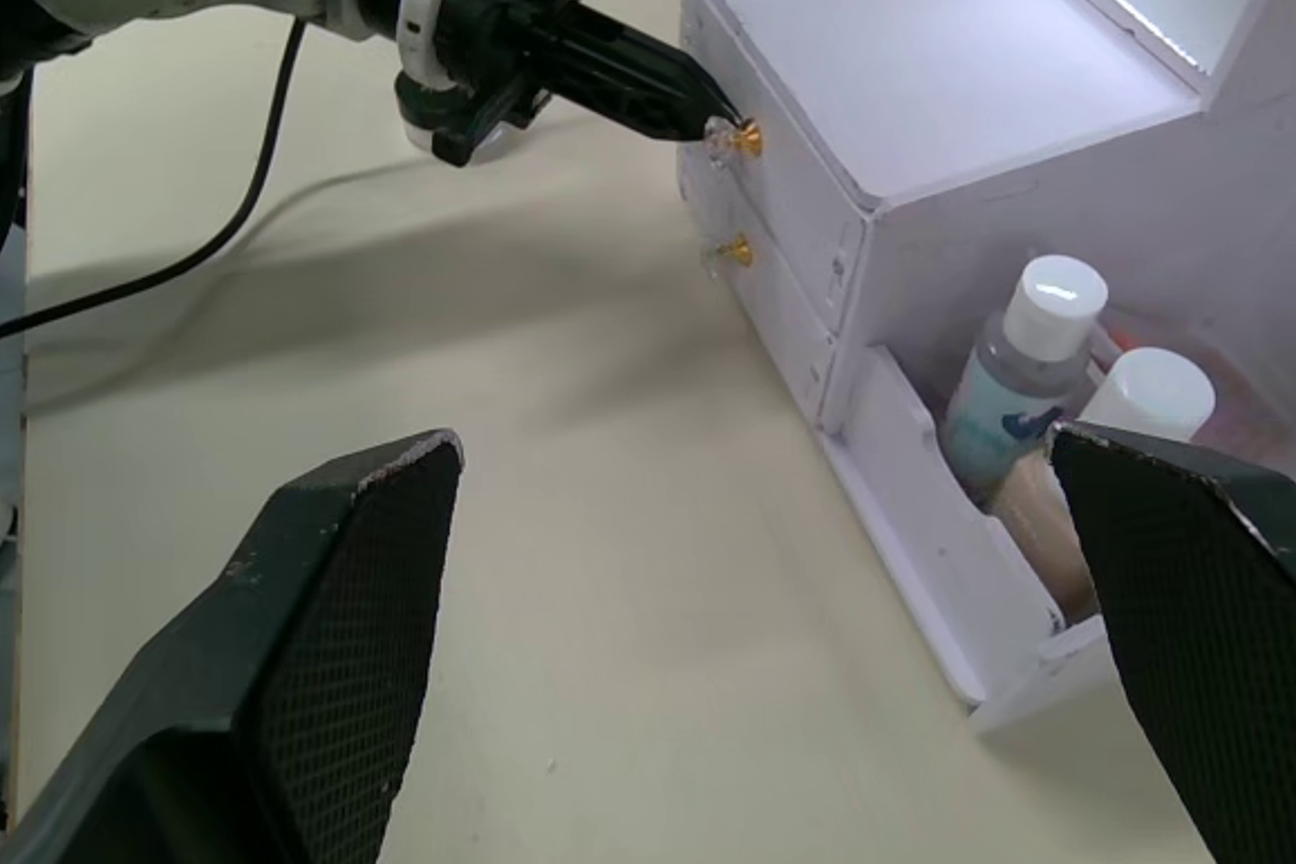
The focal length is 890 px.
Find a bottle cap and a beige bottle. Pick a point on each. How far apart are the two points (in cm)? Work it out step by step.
Bottle cap: pixel (1059, 303), depth ~ 23.2 cm
Beige bottle: pixel (1158, 395), depth ~ 20.9 cm
Gap across the image ~ 2.7 cm
Depth gap = 23.2 - 20.9 = 2.3 cm
Total distance = sqrt(gap across the image**2 + depth gap**2) = sqrt(2.7**2 + 2.3**2) = 3.5 cm
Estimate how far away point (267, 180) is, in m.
0.423
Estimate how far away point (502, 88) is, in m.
0.310
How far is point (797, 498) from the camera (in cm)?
32.7
